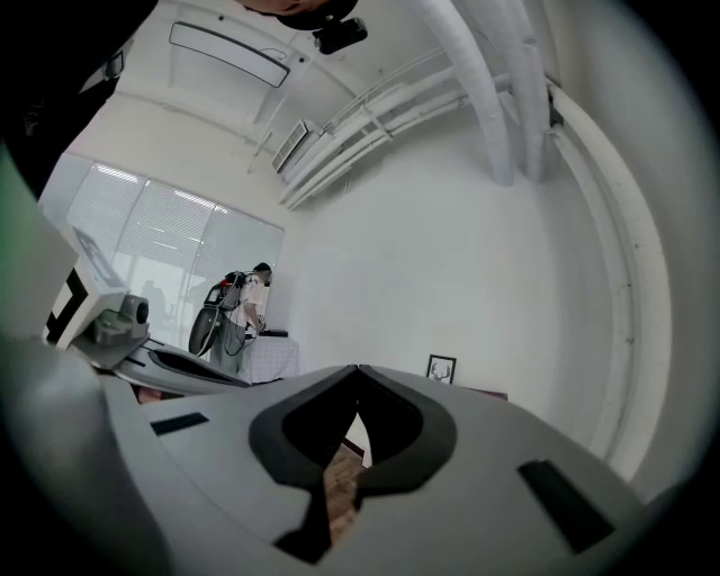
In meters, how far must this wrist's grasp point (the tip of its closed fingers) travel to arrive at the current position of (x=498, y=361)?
0.949

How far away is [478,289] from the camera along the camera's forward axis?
2.685ft

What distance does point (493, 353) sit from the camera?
690mm

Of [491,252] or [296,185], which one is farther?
[296,185]

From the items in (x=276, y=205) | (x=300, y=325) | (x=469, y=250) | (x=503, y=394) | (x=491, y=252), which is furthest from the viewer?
(x=276, y=205)

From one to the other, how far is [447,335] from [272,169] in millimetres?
3367

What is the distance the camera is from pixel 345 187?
2.123 meters

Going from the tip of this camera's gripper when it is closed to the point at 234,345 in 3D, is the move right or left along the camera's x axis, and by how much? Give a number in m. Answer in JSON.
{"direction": "left", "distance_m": 1.293}

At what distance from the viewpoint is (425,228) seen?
44.82 inches

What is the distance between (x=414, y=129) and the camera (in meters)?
1.437

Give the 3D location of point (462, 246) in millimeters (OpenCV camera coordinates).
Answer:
(621, -228, 927)

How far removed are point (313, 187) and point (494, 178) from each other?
6.900 feet

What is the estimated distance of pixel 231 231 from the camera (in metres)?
2.013

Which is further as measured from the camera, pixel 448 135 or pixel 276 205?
pixel 276 205

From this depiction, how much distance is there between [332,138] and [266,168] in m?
1.624

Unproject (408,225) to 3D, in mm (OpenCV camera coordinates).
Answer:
(374, -457, 1250)

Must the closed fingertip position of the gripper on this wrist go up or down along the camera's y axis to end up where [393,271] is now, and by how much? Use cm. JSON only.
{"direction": "up", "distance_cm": 14.9}

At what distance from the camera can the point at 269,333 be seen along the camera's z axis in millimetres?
2190

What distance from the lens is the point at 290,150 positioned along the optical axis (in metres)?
1.611

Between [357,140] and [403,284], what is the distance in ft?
5.228

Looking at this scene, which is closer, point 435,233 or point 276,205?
point 435,233

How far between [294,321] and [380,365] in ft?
5.028

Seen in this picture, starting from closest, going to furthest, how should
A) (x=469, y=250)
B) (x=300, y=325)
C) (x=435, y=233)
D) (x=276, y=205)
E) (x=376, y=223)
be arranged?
(x=469, y=250), (x=435, y=233), (x=376, y=223), (x=300, y=325), (x=276, y=205)

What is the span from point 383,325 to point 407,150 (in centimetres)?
173.2

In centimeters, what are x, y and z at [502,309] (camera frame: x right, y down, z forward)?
(72.1, 13.0, 71.2)

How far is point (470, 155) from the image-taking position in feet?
3.150

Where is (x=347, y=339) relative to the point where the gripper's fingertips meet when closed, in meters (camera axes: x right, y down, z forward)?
(-0.112, 0.427, 1.333)
